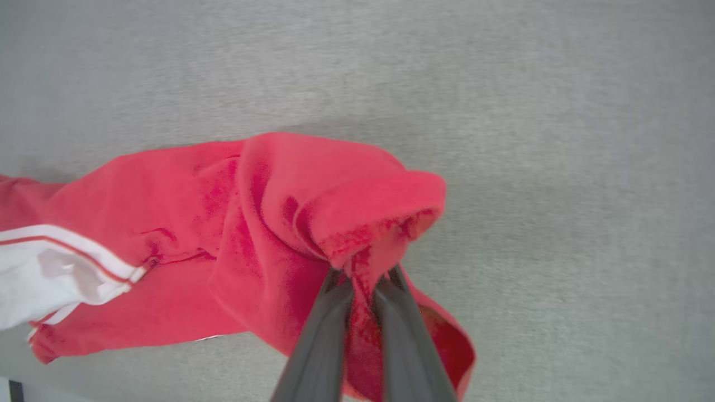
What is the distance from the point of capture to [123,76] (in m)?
0.219

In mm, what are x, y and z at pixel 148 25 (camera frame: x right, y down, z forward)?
(-169, -142, 218)

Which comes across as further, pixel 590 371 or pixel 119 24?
pixel 119 24

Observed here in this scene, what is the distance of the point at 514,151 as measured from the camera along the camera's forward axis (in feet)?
0.544

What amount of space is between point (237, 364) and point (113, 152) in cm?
19.4

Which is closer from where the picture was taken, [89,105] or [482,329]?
[482,329]

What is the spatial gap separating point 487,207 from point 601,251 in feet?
0.221

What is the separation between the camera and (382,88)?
181mm

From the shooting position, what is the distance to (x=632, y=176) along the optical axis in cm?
15.4

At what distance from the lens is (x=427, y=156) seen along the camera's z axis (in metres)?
0.175

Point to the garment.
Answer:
[268,223]

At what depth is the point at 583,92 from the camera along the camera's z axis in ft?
0.531

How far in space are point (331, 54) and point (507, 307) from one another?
0.648 ft

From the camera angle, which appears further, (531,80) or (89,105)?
(89,105)

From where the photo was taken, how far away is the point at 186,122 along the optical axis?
0.203 m

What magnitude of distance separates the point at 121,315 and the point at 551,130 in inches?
12.61

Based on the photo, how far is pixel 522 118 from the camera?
0.166 meters

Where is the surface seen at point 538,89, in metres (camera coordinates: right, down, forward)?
(0.111, -0.067, 0.166)
